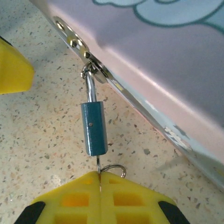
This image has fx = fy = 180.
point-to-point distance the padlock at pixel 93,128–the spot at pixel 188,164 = 0.055 m
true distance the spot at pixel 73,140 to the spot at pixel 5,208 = 0.070 m
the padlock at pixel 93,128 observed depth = 0.080 m
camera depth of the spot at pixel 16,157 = 0.138 m
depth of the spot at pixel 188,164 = 0.098 m
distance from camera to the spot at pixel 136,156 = 0.108 m
